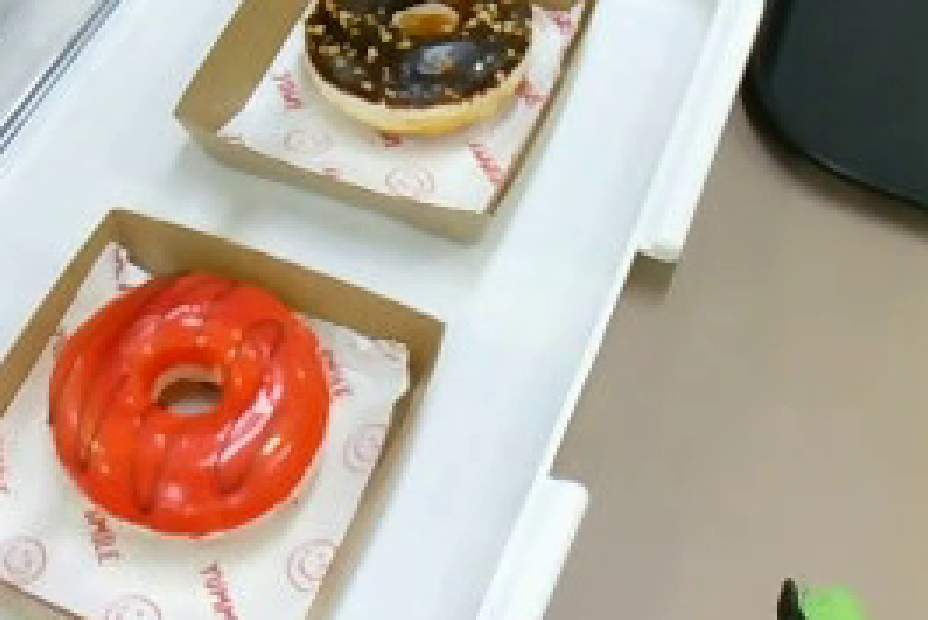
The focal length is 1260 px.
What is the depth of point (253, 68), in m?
0.510
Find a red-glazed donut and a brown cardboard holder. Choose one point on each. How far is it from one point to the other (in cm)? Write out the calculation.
Red-glazed donut: at (176, 474), depth ≈ 39.0 cm
Brown cardboard holder: at (169, 246), depth ≈ 44.9 cm
Offset across the image ≈ 7.5 cm
Depth offset = 44.9 − 39.0 = 5.9 cm
Straight-line distance = √(offset across the image² + depth offset²) = √(7.5² + 5.9²) = 9.5 cm
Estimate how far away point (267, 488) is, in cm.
39.5
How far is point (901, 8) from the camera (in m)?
0.547
